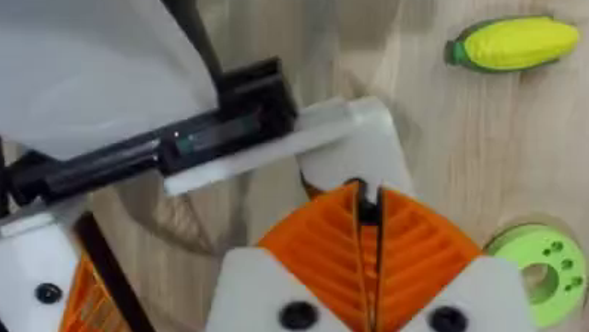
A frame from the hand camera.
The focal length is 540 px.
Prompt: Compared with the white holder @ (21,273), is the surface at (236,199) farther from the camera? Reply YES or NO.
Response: YES

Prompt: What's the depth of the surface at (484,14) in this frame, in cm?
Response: 36.9

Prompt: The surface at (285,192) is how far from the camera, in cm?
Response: 40.4

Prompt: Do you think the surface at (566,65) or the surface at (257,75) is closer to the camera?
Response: surface at (257,75)

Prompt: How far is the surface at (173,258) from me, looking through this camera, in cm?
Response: 41.9

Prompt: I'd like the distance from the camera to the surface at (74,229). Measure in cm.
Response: 22.9

